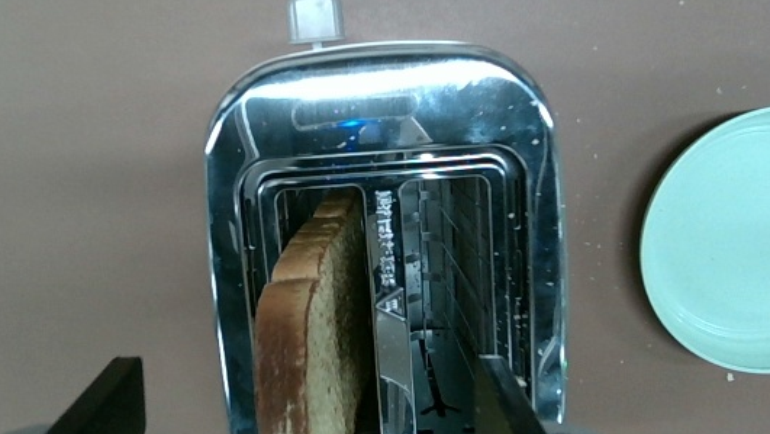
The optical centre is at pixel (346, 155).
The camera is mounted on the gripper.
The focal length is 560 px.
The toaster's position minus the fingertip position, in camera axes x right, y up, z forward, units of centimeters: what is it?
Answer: (4.7, 7.3, 6.4)
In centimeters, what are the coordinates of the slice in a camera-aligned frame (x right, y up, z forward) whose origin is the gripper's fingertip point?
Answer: (-0.2, -1.1, 4.8)
